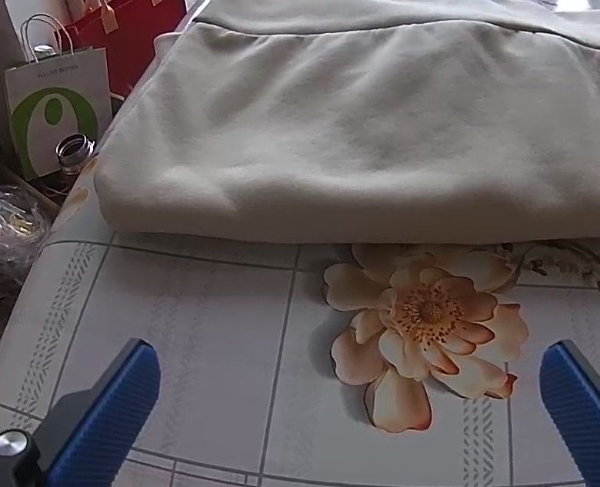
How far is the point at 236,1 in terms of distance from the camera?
0.327 m

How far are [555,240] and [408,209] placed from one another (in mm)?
89

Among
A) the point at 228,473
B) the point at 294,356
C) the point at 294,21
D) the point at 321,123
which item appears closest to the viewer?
the point at 228,473

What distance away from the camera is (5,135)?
3.122ft

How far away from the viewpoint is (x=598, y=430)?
7.5 centimetres

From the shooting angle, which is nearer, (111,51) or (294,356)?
(294,356)

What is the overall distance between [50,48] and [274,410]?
38.88 inches

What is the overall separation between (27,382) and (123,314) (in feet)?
0.202

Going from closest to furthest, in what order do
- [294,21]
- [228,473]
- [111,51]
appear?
[228,473]
[294,21]
[111,51]

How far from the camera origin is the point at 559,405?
0.094 metres

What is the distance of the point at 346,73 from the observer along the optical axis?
0.267 meters

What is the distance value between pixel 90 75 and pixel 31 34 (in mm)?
181

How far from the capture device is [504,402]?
18.1 centimetres

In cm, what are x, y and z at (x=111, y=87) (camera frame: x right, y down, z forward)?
(-46.7, -37.4, 105.0)

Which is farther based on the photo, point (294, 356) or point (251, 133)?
point (251, 133)

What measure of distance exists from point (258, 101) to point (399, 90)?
83 millimetres

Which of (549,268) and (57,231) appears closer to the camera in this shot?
(549,268)

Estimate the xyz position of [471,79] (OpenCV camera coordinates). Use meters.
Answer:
(0.097, -0.093, 0.245)

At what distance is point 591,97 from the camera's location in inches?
9.39

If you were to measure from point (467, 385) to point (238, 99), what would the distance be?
0.657 feet

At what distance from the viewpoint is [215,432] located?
0.600 feet

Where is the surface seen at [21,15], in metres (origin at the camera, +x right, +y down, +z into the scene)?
(-0.595, -0.460, 0.780)

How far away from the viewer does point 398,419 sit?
7.17 inches
